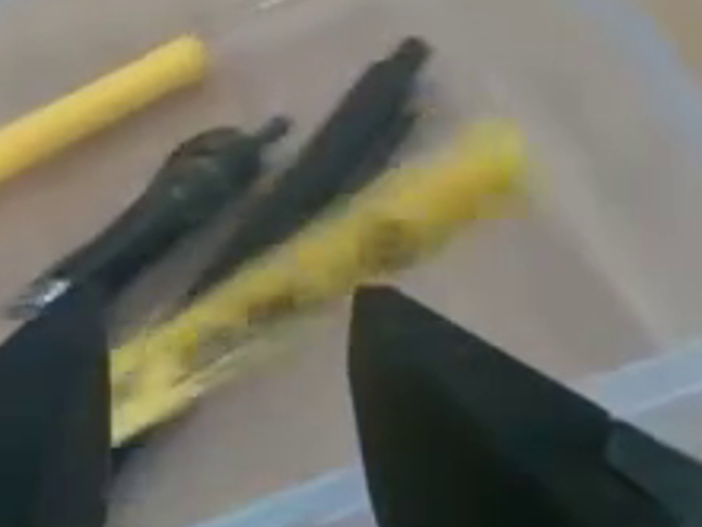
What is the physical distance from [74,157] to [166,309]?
0.047 metres

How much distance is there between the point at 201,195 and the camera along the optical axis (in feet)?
0.635

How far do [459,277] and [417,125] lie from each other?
0.117ft

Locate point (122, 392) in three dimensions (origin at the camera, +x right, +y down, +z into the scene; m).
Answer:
(-0.040, 0.022, 0.177)

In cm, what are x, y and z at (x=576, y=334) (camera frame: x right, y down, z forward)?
(3.5, 1.1, 17.9)

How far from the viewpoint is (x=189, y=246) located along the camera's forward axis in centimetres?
19.4

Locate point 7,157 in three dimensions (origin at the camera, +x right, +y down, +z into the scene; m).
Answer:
(-0.070, -0.022, 0.202)

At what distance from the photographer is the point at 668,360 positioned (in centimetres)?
17.5

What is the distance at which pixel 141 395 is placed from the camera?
0.177 m

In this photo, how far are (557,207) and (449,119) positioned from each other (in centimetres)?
2.8

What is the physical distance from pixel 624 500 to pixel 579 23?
0.163 metres

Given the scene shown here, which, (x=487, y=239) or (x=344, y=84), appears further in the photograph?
(x=344, y=84)

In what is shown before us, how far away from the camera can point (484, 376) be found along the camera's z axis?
88mm

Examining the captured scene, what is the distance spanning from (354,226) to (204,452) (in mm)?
50

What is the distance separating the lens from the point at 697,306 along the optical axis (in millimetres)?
180

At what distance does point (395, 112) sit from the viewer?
0.207 meters

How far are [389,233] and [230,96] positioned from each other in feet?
0.164

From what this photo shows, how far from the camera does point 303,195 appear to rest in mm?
193

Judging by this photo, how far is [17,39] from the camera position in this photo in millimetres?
235
